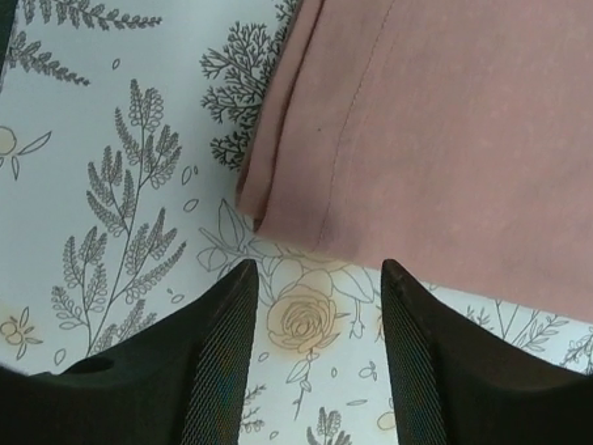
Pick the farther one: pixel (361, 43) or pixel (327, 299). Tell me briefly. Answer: Of pixel (361, 43) and pixel (327, 299), the more distant from the viewpoint is pixel (327, 299).
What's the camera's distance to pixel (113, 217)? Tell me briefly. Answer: The z-distance from the camera to pixel (113, 217) is 169 mm.
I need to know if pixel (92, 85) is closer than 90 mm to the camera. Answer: nope
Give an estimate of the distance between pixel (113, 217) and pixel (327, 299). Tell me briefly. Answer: distance from pixel (113, 217) to pixel (327, 299) is roughly 81 mm
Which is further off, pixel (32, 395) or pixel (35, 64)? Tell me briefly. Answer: Comparing how far pixel (32, 395) and pixel (35, 64) are from the camera, the farther is pixel (35, 64).
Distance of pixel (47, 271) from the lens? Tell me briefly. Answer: Along the camera's viewing axis, pixel (47, 271) is 171 mm out.
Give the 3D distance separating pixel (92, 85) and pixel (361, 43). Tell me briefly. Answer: Pixel (92, 85) and pixel (361, 43) are 84 mm apart.
